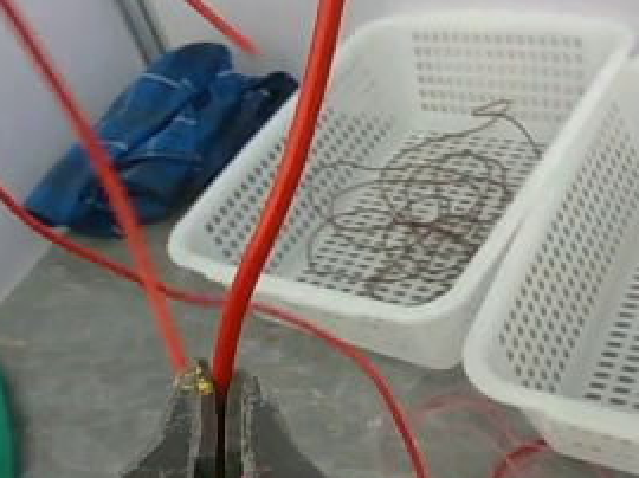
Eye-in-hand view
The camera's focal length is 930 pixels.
The camera's distance to the spot at pixel <401, 434> comes out to 66 cm.
Measured from the camera, the spot at pixel <43, 185> is 94 cm away.
From where the picture was taken, the spot at pixel <528, 268> is about 60 cm away.
The Euclidean distance from the spot at pixel <202, 268> to the spot at pixel <633, 275> measures 32 cm.
Measured from the camera, the spot at pixel <202, 268> is 69 cm away.
The distance between the lens and the spot at pixel <62, 53> is 101 cm.
